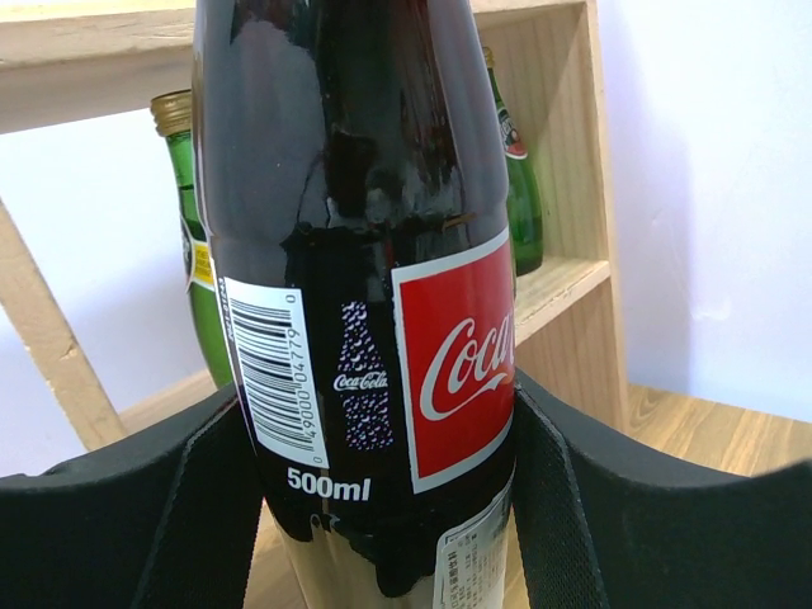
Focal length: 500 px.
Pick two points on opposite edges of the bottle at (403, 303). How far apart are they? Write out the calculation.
True span ≈ 5.7 cm
Edges: (221, 307), (511, 301)
Span in pixels = √((511 − 221)² + (307 − 301)²) = 290 px
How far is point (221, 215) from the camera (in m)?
0.09
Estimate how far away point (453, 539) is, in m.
0.11
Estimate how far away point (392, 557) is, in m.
0.10
